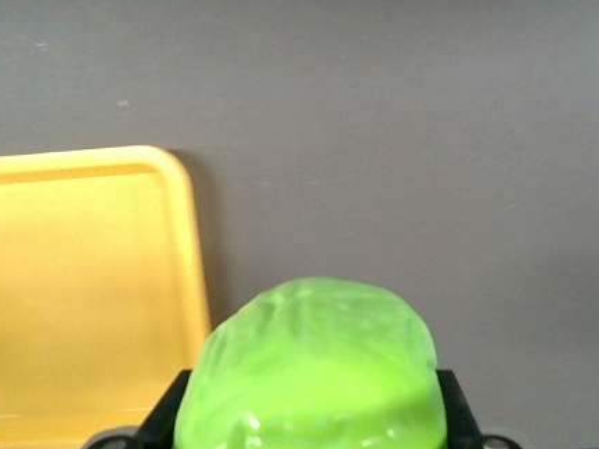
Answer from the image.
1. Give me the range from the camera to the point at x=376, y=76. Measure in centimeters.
42.2 centimeters
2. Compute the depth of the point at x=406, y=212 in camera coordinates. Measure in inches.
17.3 inches
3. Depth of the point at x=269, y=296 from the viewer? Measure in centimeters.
13.8 centimeters
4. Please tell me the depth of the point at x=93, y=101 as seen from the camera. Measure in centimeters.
45.0 centimeters
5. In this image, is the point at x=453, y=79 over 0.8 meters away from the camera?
No
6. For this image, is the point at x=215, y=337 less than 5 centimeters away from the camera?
No
